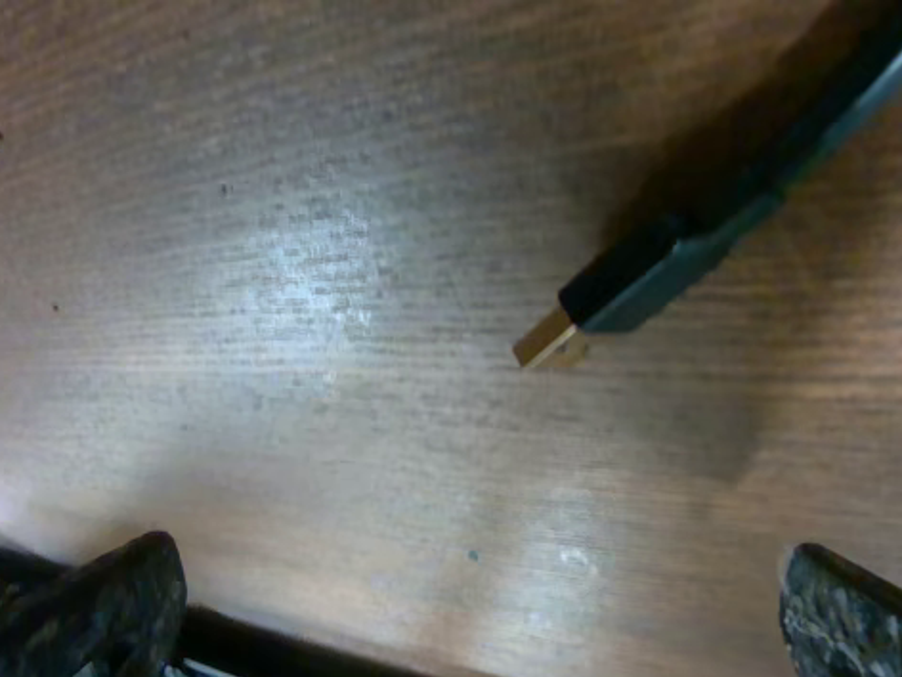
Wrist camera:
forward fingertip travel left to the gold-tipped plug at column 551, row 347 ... 8 millimetres
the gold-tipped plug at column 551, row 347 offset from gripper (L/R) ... right 9 millimetres
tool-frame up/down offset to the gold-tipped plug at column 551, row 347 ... up 34 millimetres
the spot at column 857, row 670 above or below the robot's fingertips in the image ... below
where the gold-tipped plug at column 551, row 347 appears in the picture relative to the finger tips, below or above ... above
